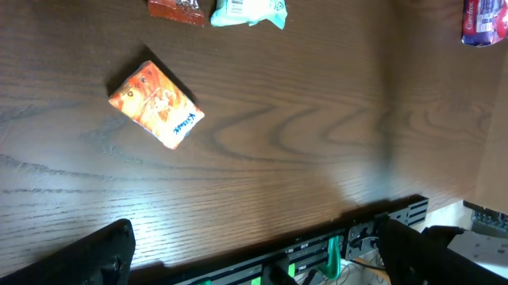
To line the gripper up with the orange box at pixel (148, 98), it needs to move 10 centimeters left.
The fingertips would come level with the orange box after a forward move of 16 centimeters.
